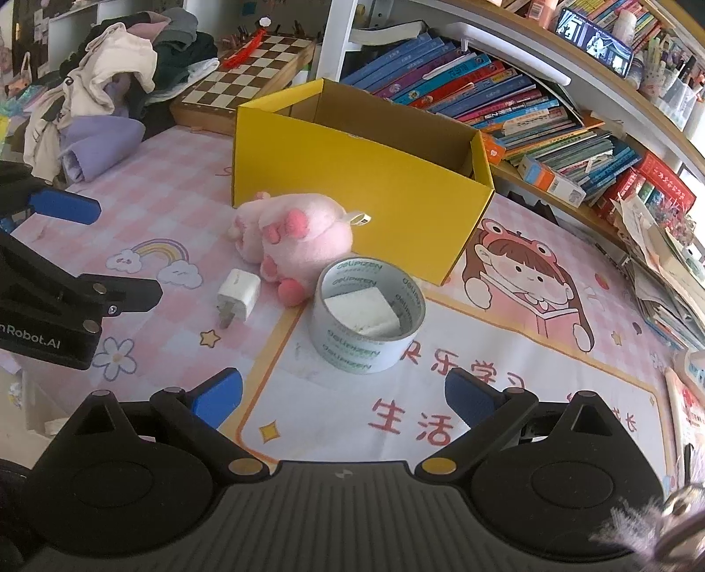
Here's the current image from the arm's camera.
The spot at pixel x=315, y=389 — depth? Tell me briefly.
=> Estimated at 22.6 cm.
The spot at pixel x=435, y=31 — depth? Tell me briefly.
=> Estimated at 47.1 cm.
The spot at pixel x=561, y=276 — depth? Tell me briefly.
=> Estimated at 40.8 cm.
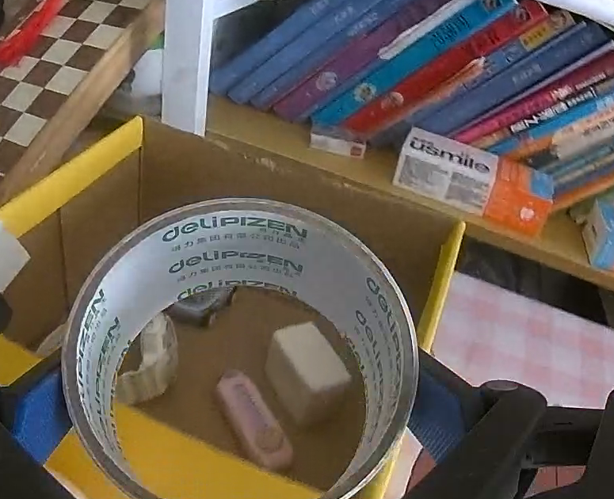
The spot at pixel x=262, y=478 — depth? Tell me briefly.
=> Estimated at 20.7 cm.
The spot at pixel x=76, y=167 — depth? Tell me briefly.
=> Estimated at 34.7 cm.
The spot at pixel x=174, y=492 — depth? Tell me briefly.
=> Estimated at 23.6 cm.
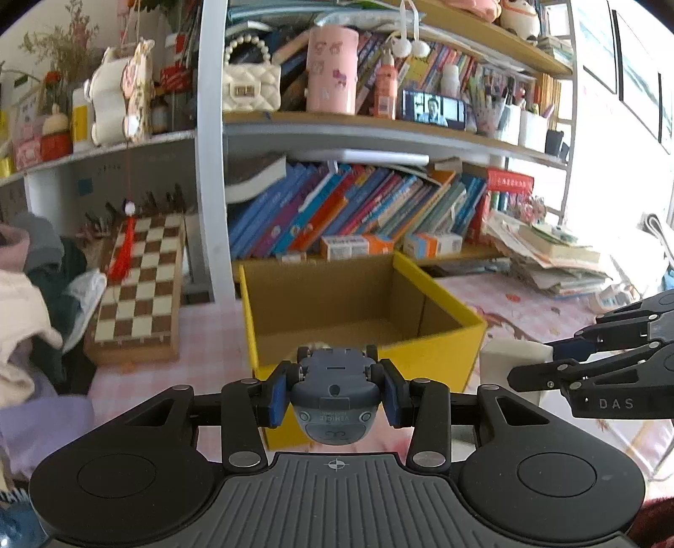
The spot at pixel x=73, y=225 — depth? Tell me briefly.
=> Estimated at 55.3 cm.
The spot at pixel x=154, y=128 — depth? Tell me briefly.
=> Estimated at 44.6 cm.
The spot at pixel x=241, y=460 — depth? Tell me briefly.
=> Estimated at 5.9 cm.
